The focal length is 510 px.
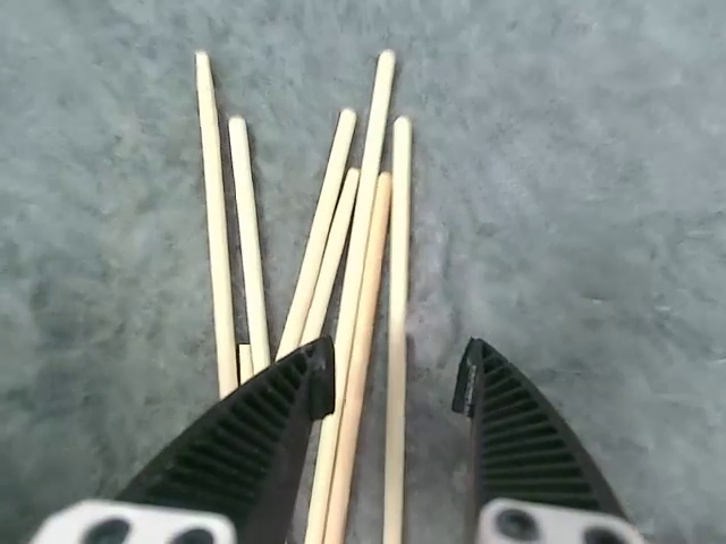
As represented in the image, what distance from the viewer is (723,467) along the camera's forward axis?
0.619 feet

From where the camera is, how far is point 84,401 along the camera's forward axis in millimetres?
170

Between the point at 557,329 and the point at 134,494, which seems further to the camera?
the point at 557,329

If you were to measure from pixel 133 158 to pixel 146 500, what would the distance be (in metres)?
0.14

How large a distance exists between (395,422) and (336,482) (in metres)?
0.03

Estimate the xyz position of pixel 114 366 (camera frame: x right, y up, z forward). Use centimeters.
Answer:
(-8.1, -3.4, 17.2)

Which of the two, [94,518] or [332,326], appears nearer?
[94,518]

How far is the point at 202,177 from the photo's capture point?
0.18 meters

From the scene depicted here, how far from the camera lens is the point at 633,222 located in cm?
19.3

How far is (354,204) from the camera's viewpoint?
0.18m

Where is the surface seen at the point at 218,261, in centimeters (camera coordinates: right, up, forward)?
(-4.8, 0.2, 17.7)

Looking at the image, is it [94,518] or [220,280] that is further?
[220,280]

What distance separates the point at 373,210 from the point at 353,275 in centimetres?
2.5

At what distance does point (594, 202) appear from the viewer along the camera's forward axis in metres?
0.19

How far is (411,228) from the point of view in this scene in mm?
186

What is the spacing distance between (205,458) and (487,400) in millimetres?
57

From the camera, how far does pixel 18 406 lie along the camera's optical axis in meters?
0.17

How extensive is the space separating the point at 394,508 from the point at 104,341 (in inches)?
4.40

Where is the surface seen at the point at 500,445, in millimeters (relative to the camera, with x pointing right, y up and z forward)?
(26, -33, 95)

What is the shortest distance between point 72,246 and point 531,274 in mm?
161

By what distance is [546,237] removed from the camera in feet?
0.62
